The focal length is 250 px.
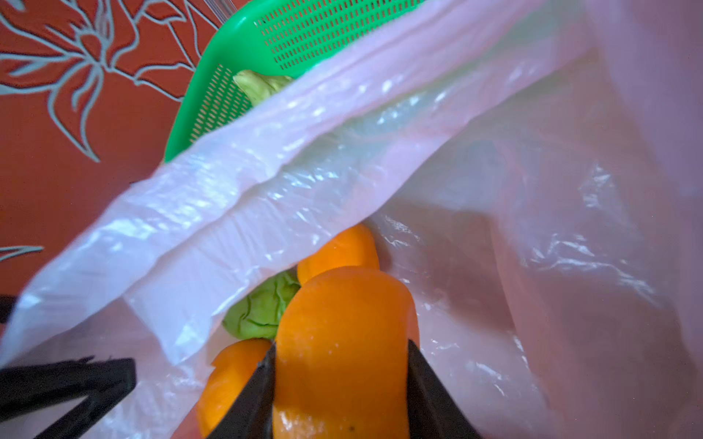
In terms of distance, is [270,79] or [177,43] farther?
[177,43]

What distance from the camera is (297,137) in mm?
89

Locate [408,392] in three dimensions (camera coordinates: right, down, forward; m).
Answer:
(0.021, 0.054, 0.078)

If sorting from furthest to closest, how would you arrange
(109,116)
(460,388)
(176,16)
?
(176,16)
(109,116)
(460,388)

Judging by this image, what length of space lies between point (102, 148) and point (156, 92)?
14.4 cm

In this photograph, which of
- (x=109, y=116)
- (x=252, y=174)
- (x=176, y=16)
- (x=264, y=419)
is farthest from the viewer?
(x=176, y=16)

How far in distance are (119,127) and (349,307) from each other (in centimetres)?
60.2

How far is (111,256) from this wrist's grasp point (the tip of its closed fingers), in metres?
0.11

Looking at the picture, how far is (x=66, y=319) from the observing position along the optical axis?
0.378 ft

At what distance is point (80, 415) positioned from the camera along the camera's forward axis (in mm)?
100

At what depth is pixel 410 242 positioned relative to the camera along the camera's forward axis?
0.756ft

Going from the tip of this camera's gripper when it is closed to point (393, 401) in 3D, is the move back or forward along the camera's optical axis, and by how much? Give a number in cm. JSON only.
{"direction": "back", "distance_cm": 1.9}

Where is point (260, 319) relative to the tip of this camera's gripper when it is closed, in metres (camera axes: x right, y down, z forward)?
(-0.069, 0.034, 0.113)

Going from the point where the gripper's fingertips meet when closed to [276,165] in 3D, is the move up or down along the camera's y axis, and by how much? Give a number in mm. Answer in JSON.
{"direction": "up", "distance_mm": 67}

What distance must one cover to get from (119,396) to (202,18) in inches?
26.63

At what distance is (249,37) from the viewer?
1.179 ft

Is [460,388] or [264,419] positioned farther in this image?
[460,388]

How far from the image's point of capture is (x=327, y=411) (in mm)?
73

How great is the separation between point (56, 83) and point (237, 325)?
0.50m

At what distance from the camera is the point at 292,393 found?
0.247ft

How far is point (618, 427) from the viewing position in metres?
0.14

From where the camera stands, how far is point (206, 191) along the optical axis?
0.328 ft

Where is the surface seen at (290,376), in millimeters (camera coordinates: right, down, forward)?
(-16, 48, 77)

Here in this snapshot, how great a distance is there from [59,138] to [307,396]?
594mm

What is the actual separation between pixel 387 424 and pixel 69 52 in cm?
63.5

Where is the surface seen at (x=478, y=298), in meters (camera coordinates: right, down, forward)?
(0.106, 0.063, 0.193)

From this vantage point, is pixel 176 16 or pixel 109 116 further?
pixel 176 16
